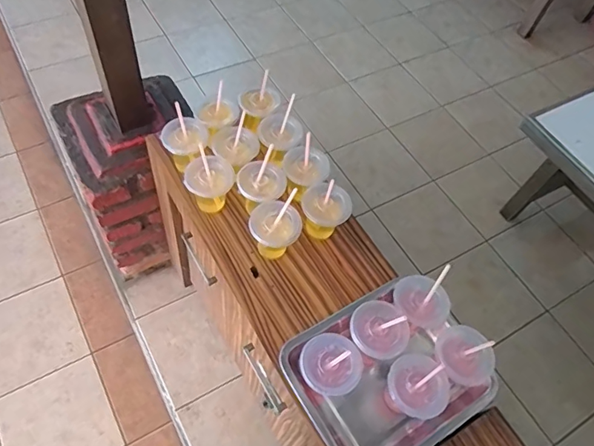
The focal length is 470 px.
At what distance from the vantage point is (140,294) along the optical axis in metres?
1.424

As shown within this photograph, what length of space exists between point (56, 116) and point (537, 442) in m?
1.590

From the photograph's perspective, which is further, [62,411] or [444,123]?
[444,123]

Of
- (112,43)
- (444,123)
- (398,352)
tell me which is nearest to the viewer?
(398,352)

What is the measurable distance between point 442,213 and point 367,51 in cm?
86.8

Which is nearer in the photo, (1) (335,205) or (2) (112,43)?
(1) (335,205)

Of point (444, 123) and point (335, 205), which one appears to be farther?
point (444, 123)

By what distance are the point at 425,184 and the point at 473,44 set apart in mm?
848

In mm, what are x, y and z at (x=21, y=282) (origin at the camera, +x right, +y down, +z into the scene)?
(-906, 194, 1504)

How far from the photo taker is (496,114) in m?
1.992

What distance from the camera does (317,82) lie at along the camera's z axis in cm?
201.0

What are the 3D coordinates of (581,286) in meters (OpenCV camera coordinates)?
(0.955, 0.213, 1.613)

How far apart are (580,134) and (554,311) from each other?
0.575 metres

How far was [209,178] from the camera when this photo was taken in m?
0.866

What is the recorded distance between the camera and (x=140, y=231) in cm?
128.8

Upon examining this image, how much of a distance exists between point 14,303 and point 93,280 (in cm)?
24.9

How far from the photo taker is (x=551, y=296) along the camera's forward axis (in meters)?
1.584

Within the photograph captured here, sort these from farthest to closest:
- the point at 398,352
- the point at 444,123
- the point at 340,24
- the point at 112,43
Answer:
the point at 340,24, the point at 444,123, the point at 112,43, the point at 398,352

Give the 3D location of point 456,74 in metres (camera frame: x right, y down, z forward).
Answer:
(0.704, -0.654, 2.099)

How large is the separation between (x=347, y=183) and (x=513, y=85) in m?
0.934

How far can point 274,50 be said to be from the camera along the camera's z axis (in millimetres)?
2076

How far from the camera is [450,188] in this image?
178.8 cm

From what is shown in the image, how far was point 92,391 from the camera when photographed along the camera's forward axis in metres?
1.327
